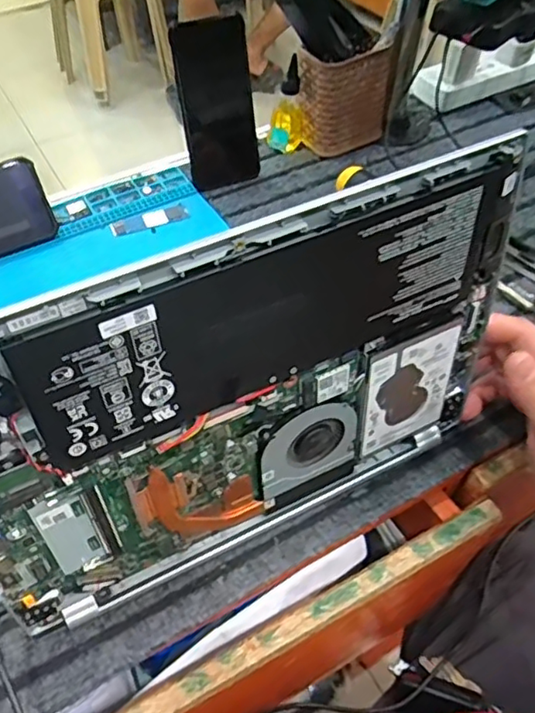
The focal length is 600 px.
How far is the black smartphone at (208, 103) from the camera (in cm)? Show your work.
Edges: (204, 18), (227, 186)
Actual size across the view: about 17.0 cm
Size in the image = sqrt((227 - 204)^2 + (186 - 18)^2) = 170 px
Distance = focal length * actual size / size in the image = 600 * 17.0 / 170 = 60.0 cm
